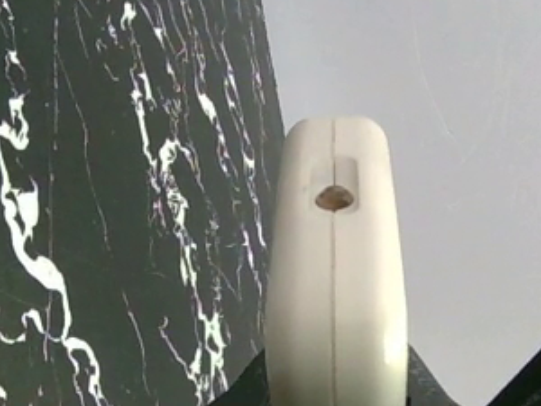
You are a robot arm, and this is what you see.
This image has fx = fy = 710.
How far away from the viewer does the surface at (x=224, y=152) sit in centimeters? A rough figure will do. Number only.
Answer: 51
Depth of the surface at (x=29, y=385) from the viewer in centimeters? A rough figure will do. Number only.
Answer: 27
Guess how far the surface at (x=422, y=20) is from the lens. (Unit: centimeters) A rough figure will do. Number only.
Answer: 68
Compared with the surface at (x=455, y=309), is the surface at (x=116, y=347) farther from the camera? (yes/no)
Answer: No.
Estimate the distance that separates the surface at (x=224, y=152) and the surface at (x=29, y=385). (Unit: centimeters) A rough figure will do. Number only.
Answer: 26
how far is the surface at (x=422, y=20) from the surface at (x=430, y=53) in real life
(Unit: centimeters) A rough figure will do. Number only.
Answer: 3
At what distance from the camera does the surface at (x=430, y=53) appear in centimeters? A rough figure will do. Number only.
Answer: 68
